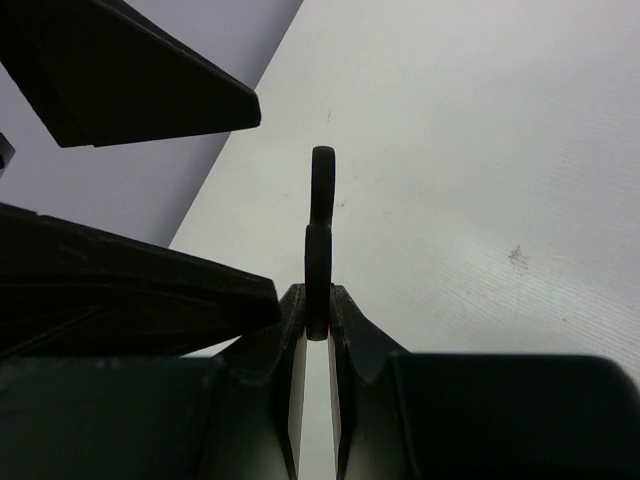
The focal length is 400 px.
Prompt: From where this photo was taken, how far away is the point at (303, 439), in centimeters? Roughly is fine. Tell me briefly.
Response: Looking through the camera, the point at (303, 439) is about 38 centimeters away.

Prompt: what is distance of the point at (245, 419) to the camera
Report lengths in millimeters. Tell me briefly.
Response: Looking through the camera, the point at (245, 419) is about 49 millimeters away.

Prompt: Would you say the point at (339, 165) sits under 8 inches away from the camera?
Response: nope

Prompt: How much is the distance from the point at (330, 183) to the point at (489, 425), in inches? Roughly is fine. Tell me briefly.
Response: The point at (330, 183) and the point at (489, 425) sit about 4 inches from each other.

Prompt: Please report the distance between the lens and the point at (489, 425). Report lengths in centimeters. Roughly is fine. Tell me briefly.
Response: Seen from the camera, the point at (489, 425) lies at a depth of 3 centimeters.

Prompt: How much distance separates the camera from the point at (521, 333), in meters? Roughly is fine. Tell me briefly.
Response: The point at (521, 333) is at a depth of 0.30 meters.

